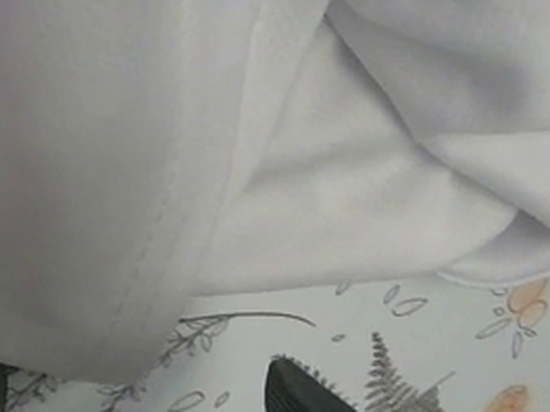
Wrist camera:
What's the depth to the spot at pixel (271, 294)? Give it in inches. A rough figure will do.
~7 in
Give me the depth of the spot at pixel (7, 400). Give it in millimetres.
~148 mm
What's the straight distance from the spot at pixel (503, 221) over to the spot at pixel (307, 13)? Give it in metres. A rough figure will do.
~0.09 m
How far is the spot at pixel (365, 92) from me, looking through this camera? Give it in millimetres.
~160 mm
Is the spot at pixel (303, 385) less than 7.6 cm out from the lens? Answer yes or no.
No
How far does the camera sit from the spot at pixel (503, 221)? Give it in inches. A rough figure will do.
~8 in
